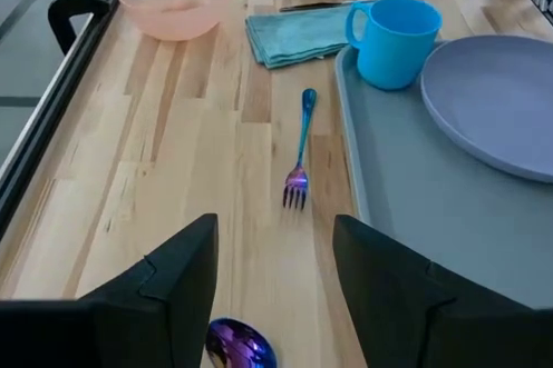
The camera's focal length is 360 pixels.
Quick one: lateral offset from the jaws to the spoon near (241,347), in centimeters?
Should be 1.7 centimeters left.

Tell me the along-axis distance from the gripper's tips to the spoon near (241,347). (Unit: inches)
Something like 4.7 inches.

